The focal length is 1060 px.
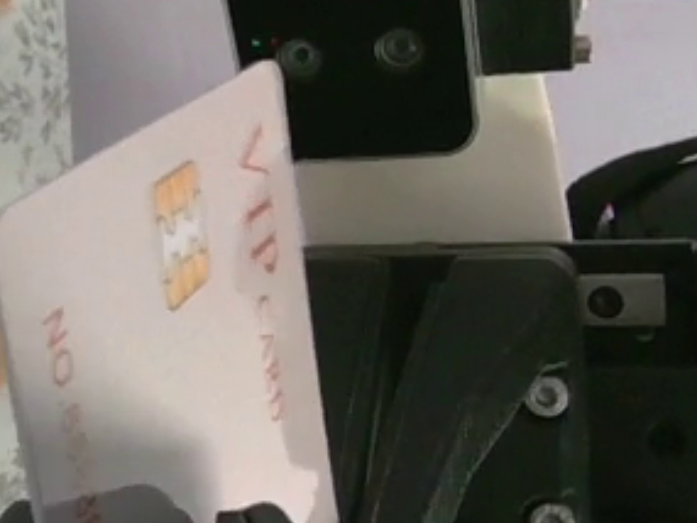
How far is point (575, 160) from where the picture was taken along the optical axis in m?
0.72

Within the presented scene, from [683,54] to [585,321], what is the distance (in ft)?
1.78

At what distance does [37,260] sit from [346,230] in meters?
0.14

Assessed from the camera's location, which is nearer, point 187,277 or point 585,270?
point 187,277

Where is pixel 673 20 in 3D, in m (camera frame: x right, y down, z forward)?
(0.198, -0.152, 0.703)

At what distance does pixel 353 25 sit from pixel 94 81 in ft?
1.92

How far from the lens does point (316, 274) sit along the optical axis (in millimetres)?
190

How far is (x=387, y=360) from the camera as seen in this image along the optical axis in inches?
6.80

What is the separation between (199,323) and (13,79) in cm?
52.9

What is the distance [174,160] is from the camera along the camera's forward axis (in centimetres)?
9.1

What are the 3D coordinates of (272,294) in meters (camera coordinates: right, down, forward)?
(-0.008, 0.003, 0.112)

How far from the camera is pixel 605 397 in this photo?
0.21 m

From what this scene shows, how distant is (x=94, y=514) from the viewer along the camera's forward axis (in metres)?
0.08

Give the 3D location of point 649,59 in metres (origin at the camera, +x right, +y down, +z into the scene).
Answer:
(0.184, -0.129, 0.709)

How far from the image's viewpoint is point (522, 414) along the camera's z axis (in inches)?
7.26

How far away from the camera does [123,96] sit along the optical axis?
73.8 centimetres

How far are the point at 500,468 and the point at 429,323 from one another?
29 mm

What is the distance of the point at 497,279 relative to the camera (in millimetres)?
184

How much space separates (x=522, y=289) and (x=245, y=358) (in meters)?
0.08
